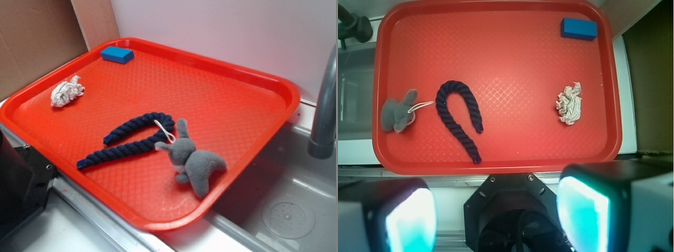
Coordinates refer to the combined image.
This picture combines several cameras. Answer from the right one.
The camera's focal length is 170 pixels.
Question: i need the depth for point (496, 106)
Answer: Approx. 28.6 cm.

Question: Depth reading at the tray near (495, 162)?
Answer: Approx. 27.9 cm.

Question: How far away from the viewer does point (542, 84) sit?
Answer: Approx. 28.9 cm.

